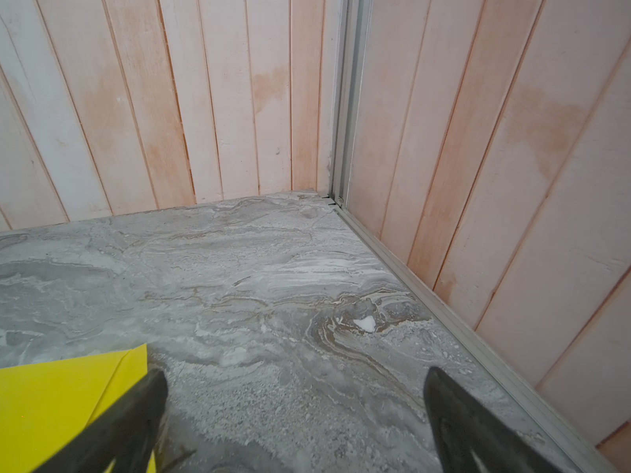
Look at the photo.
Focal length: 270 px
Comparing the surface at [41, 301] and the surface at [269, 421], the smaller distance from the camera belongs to the surface at [269, 421].
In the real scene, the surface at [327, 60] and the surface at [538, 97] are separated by 32 cm, point to point.
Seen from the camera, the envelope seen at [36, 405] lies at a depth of 19 cm.
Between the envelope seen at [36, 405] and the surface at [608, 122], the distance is 47 cm.
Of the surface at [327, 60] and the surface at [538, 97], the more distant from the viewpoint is the surface at [327, 60].
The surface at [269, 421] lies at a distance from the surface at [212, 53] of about 45 cm.
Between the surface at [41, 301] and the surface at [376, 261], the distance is 39 cm.
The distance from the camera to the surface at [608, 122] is 21 cm.
